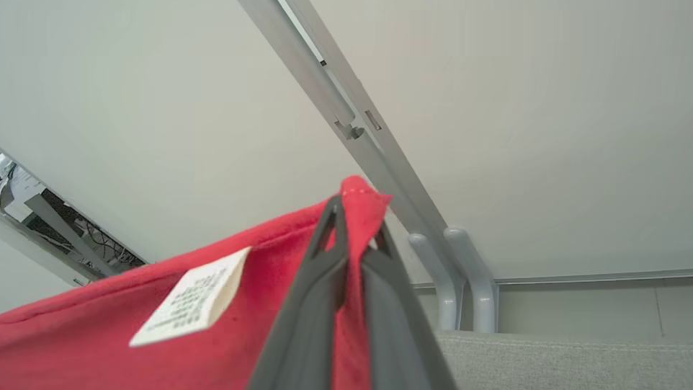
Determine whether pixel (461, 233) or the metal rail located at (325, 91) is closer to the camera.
the metal rail located at (325, 91)
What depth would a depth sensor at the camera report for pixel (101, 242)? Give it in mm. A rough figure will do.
1120 mm
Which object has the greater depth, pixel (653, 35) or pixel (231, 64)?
pixel (231, 64)
